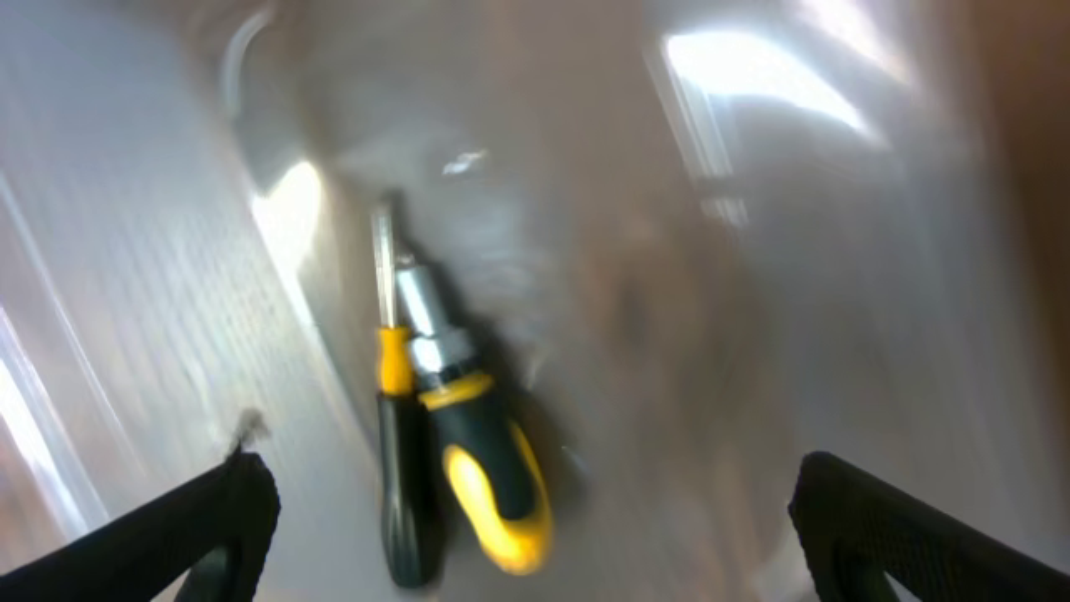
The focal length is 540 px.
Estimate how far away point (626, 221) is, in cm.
20.0
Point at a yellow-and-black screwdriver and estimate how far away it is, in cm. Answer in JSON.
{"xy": [489, 459], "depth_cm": 19.1}
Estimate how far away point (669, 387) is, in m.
0.207
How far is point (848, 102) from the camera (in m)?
0.190
